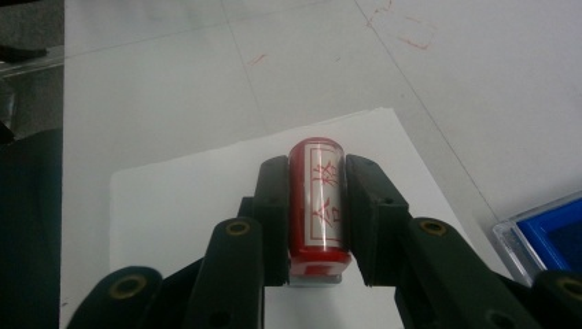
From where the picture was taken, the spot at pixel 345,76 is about 18.3 cm away.
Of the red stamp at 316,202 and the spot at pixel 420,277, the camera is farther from the red stamp at 316,202.
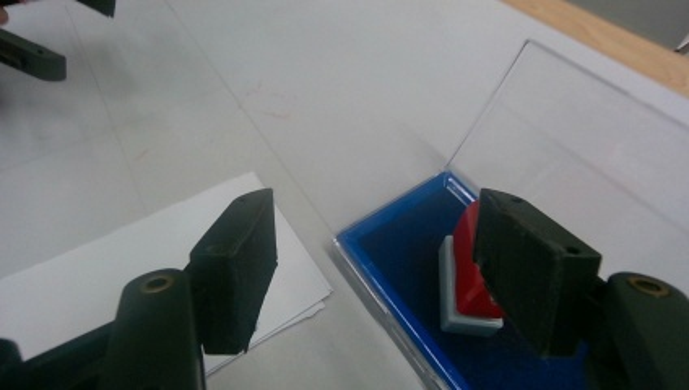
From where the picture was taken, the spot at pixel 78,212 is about 22.5 cm away.
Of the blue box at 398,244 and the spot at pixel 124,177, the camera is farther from the spot at pixel 124,177.
